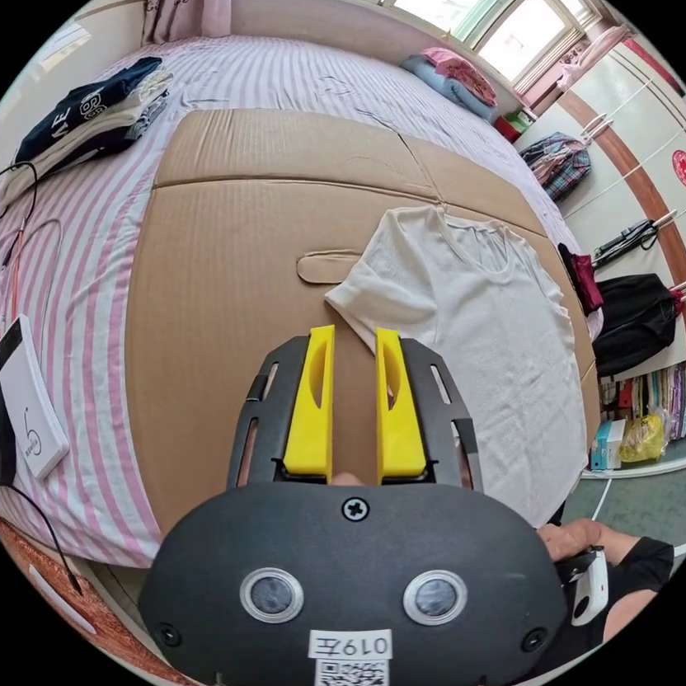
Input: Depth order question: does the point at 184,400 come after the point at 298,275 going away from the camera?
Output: No
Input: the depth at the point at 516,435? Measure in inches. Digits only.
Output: 12.1
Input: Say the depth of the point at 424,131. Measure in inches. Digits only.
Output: 21.9
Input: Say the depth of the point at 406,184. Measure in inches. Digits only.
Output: 14.7
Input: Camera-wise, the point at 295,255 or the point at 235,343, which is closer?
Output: point at 235,343
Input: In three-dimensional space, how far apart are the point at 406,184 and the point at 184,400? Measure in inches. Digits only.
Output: 19.2
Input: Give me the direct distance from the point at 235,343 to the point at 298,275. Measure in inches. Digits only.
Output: 4.1
